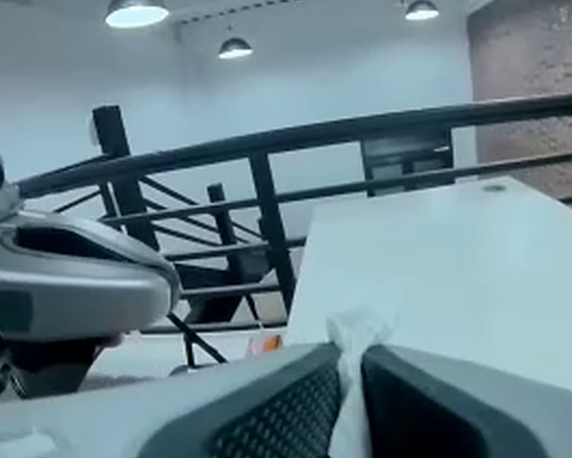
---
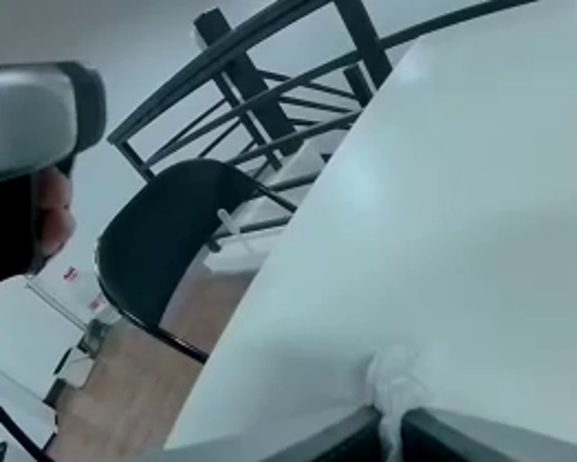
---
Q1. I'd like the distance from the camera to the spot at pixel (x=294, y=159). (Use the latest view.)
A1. approximately 2.59 meters

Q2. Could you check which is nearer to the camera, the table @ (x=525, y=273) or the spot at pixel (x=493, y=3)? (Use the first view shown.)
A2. the table @ (x=525, y=273)

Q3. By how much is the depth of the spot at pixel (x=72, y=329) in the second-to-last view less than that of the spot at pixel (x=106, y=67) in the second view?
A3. 2.74 meters

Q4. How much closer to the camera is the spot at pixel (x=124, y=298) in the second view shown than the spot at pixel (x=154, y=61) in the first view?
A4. 4.01 meters

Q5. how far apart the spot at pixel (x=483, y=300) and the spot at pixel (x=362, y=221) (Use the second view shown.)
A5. approximately 0.11 meters

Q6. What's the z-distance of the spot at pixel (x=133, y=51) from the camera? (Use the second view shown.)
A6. approximately 3.07 meters

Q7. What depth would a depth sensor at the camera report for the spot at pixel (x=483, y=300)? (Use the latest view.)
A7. approximately 0.13 meters

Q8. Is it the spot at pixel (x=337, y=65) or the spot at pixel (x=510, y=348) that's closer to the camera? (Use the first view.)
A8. the spot at pixel (x=510, y=348)

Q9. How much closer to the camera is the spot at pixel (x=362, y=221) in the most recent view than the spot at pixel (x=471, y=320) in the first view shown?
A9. 0.16 meters

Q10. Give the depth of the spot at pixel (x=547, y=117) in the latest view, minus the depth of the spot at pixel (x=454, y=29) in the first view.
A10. -4.36 meters

